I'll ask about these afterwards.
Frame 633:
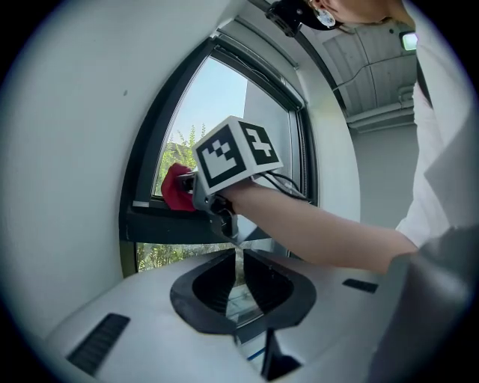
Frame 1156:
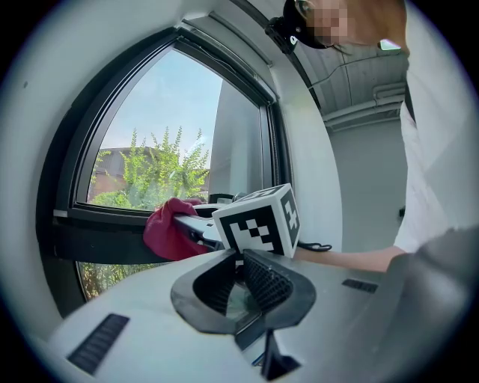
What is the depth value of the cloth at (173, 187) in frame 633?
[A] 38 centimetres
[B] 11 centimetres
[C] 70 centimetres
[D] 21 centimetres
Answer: D
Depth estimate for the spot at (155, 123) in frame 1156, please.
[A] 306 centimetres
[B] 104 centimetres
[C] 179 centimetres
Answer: C
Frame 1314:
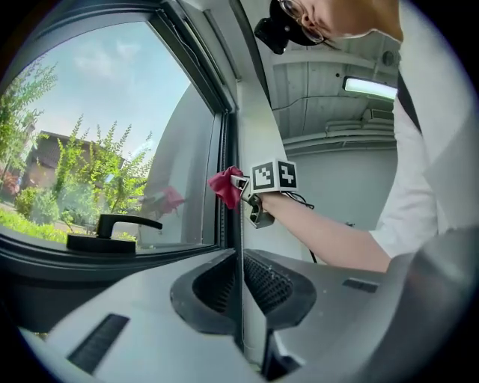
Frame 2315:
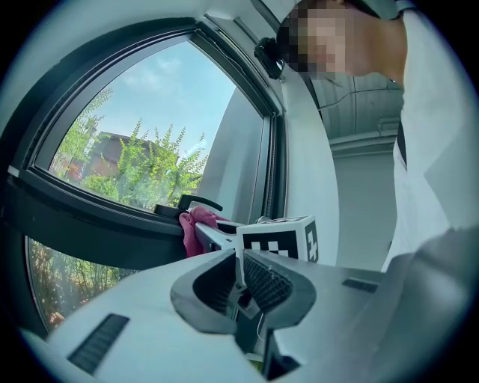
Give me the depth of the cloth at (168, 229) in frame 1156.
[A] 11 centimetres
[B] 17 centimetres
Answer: B
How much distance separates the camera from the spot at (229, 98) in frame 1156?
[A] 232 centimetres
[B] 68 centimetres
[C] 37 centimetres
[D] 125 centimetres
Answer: D
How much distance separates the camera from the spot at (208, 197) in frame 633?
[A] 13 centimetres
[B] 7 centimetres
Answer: A
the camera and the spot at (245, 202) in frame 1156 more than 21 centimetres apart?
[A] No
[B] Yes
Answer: A
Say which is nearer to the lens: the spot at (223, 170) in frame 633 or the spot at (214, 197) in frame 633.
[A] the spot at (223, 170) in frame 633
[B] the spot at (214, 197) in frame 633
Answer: A
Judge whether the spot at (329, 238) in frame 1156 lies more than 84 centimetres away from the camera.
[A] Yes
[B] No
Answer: B
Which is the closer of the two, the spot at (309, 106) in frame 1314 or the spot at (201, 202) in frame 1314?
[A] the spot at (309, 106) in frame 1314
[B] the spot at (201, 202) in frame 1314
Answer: B
